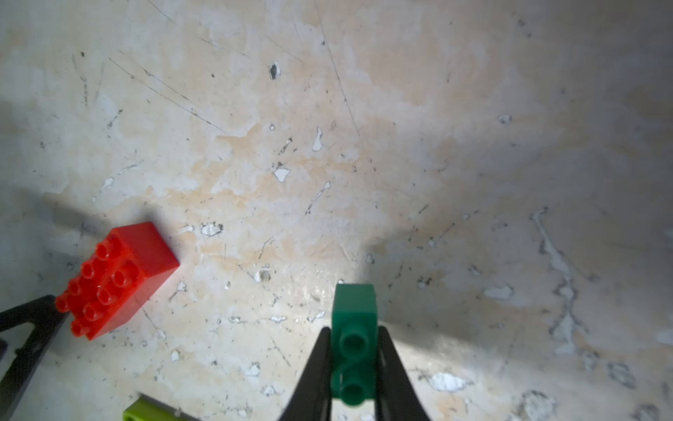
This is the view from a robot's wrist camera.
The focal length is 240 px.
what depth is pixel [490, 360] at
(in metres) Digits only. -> 0.102
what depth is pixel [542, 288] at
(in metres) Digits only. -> 0.095
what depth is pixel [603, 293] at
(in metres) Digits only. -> 0.090
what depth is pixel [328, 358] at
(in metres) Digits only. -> 0.078
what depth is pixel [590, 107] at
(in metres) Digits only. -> 0.085
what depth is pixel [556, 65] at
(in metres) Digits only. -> 0.086
